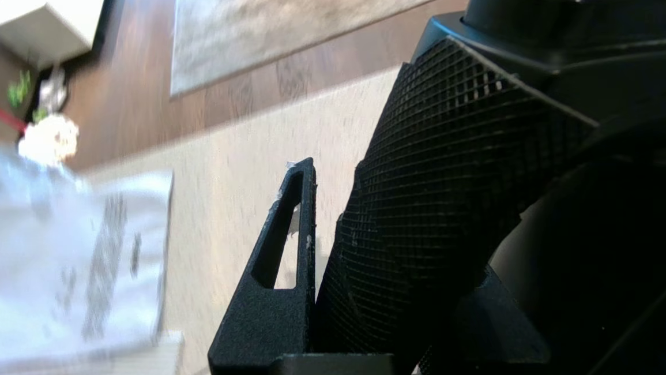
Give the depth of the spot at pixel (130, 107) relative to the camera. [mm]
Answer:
1980 millimetres
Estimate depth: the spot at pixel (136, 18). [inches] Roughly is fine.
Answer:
93 inches
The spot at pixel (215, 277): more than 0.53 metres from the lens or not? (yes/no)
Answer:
no
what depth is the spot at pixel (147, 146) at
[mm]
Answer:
1808 millimetres
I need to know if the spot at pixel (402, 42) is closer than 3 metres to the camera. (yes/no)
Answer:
yes
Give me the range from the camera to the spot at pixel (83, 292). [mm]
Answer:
436 millimetres
